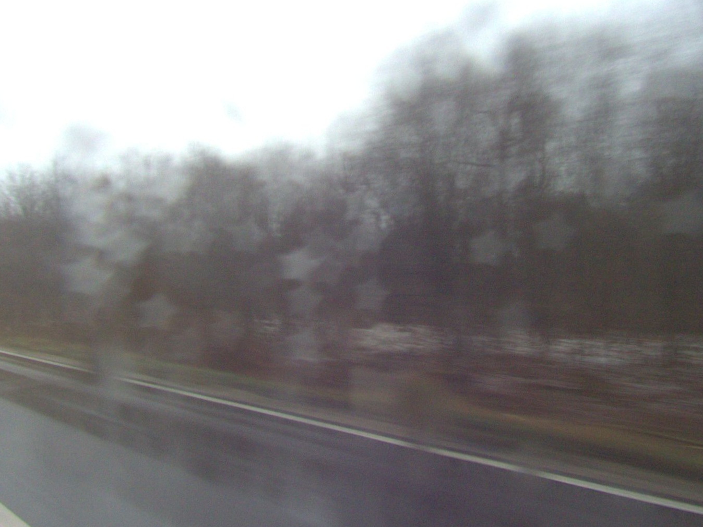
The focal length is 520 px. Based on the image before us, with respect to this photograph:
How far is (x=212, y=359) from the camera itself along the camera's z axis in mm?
17434

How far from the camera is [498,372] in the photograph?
19832 millimetres

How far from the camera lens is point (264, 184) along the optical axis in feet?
84.6

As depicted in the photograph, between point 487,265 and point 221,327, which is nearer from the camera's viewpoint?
point 487,265

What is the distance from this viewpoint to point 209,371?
17.4 m

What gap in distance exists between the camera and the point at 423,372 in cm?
1991

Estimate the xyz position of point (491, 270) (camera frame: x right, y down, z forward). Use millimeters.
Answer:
(3888, 198, 14609)

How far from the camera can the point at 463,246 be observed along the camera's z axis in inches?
552

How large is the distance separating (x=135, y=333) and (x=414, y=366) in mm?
10807

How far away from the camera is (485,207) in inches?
508

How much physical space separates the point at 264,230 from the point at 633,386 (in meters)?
15.8

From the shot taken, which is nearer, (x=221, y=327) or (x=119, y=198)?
(x=221, y=327)

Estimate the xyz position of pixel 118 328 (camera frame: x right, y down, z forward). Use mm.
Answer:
(-9467, 2580, 20775)

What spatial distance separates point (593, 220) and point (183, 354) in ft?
44.9

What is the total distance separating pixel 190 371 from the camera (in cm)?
1731

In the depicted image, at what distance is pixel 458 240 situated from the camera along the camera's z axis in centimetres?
1440

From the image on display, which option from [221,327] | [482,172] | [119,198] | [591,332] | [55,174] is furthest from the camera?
[55,174]

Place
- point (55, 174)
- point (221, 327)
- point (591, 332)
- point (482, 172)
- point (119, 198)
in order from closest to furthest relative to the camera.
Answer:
1. point (482, 172)
2. point (591, 332)
3. point (221, 327)
4. point (119, 198)
5. point (55, 174)

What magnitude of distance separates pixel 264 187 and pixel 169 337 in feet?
29.1

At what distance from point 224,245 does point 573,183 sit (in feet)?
47.8

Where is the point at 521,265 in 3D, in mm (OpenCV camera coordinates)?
(3910, 45, 12172)

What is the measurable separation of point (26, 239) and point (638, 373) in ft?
101

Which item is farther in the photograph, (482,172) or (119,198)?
(119,198)
